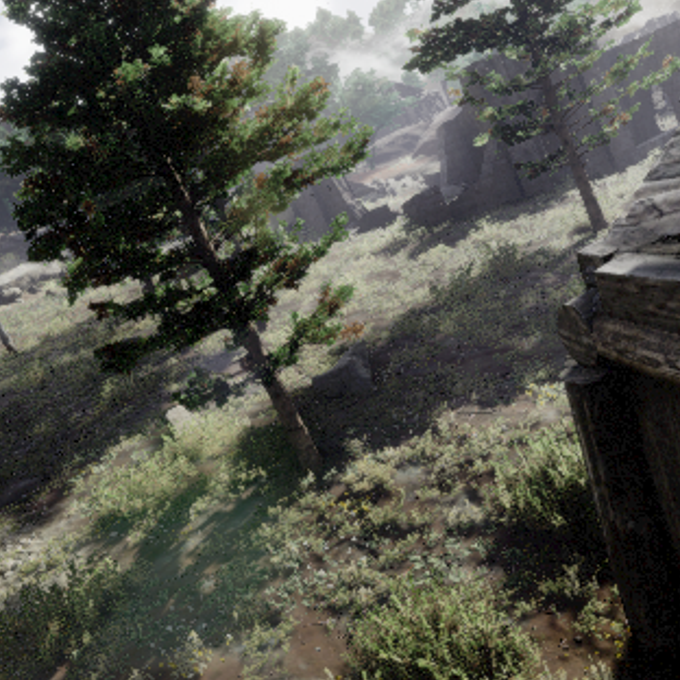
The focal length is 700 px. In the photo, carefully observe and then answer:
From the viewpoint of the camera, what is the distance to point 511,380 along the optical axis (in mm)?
12930

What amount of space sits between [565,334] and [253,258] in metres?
4.49

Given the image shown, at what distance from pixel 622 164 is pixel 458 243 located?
1104cm

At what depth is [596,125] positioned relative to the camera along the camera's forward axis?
102 ft

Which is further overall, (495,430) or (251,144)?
(495,430)

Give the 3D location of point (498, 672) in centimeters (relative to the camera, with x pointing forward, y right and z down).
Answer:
(715, 143, 311)

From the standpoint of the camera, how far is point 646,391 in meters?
5.79

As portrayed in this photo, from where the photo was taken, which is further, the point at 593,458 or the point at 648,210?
the point at 593,458

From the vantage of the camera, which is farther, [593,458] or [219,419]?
[219,419]

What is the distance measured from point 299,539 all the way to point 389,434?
2746mm

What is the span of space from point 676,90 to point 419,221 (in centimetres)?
1563

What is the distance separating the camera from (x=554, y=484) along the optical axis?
8.92 meters

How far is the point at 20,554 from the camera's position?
479 inches

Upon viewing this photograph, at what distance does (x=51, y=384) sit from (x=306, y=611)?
17397 mm

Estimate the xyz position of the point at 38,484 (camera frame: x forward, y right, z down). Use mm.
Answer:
(14876, -6669, 3166)

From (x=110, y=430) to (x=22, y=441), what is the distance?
3.43 metres

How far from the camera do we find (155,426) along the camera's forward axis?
15710 mm

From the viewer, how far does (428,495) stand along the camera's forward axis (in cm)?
1002

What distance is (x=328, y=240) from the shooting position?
11.2m

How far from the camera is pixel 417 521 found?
964cm

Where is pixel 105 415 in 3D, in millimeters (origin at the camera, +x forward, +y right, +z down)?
(17885, -6207, 1949)

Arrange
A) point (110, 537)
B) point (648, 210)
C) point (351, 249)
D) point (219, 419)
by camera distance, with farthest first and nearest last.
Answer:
point (351, 249)
point (219, 419)
point (110, 537)
point (648, 210)

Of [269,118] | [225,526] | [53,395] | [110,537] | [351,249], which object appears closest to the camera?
[269,118]
